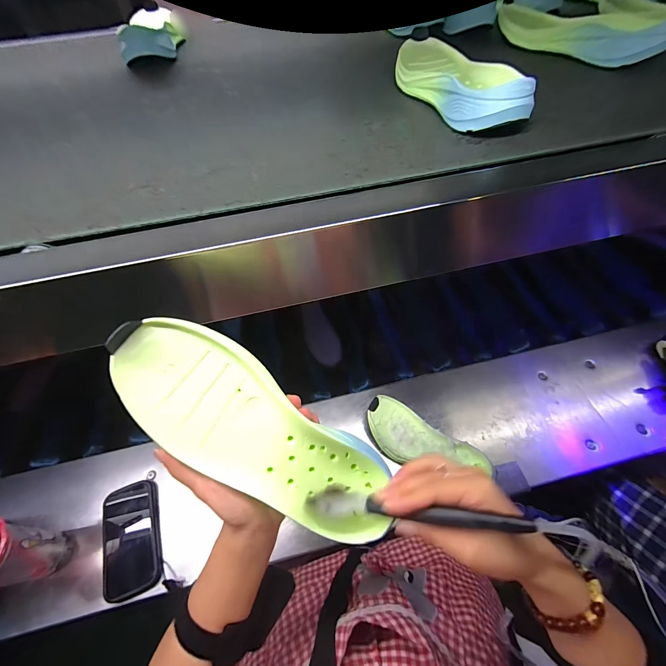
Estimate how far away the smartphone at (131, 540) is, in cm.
50.4
